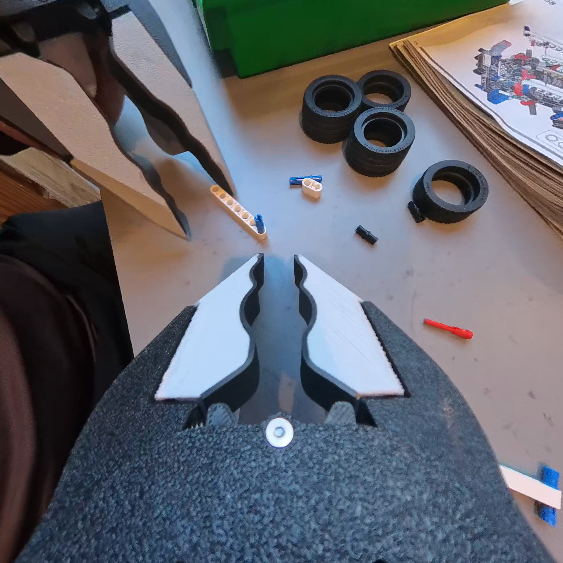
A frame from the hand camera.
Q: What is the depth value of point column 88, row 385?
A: I'd estimate 0.220 meters.
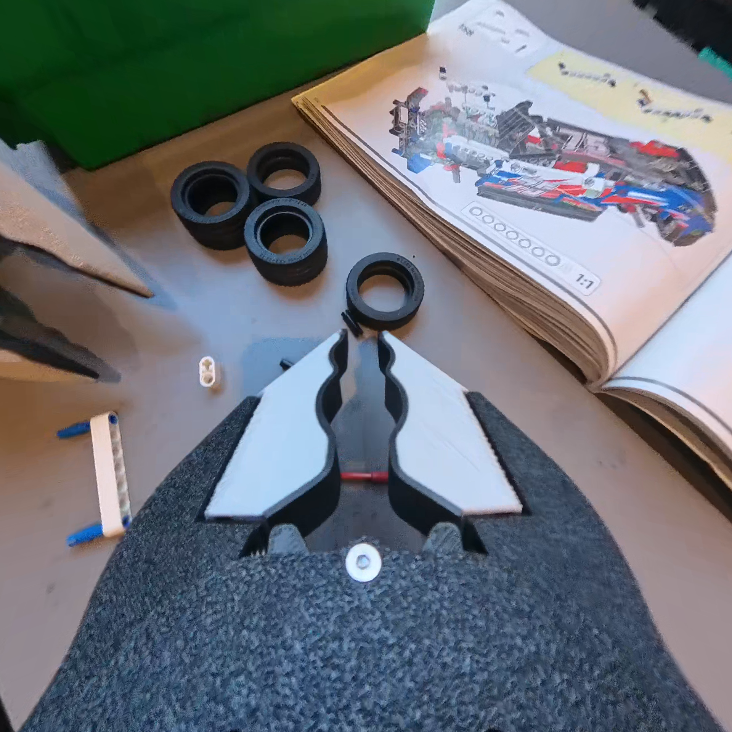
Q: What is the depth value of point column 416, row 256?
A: I'd estimate 0.188 meters.
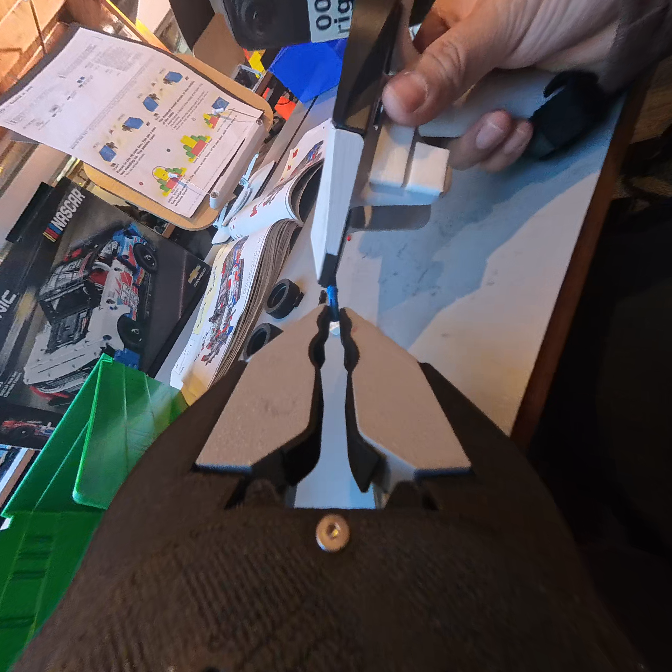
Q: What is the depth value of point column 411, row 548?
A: I'd estimate 0.048 meters.
